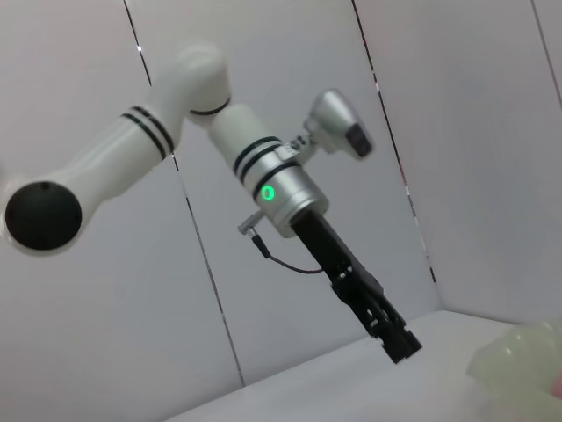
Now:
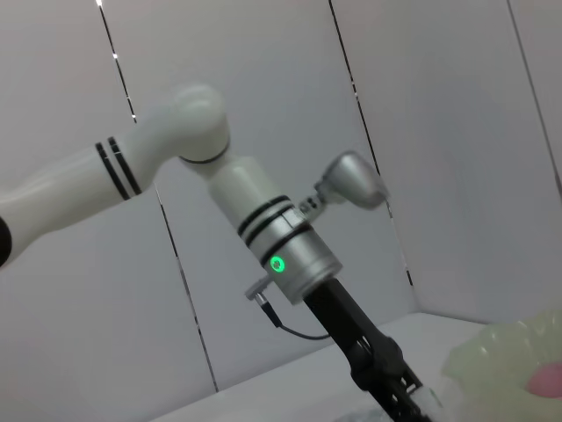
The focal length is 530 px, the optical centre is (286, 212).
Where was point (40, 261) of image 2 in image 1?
[74, 260]
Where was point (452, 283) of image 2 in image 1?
[476, 282]
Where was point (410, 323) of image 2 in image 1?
[434, 321]
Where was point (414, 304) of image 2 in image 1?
[437, 301]
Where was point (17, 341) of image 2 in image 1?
[52, 337]
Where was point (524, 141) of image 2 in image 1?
[550, 143]
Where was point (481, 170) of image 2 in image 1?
[506, 171]
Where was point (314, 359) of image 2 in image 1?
[339, 355]
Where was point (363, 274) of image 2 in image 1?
[387, 272]
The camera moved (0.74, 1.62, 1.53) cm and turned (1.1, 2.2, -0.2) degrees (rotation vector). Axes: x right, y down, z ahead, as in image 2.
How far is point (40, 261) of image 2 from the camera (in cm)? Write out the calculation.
Same point in image 1: (74, 260)
Lens distortion: small
Corrected for the turn = (74, 260) rotated by (-1.1, -2.2, 0.2) degrees = (49, 270)
Disparity in x = 49 - 40 = 9 px, too small to triangulate
Estimated depth ≈ 83.6 cm
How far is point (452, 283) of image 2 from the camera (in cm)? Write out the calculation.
Same point in image 1: (476, 282)
Lens distortion: small
Corrected for the turn = (476, 282) rotated by (-1.1, -2.2, 0.2) degrees = (454, 292)
Disparity in y = 292 - 283 = 9 px, too small to triangulate
Estimated depth ≈ 90.6 cm
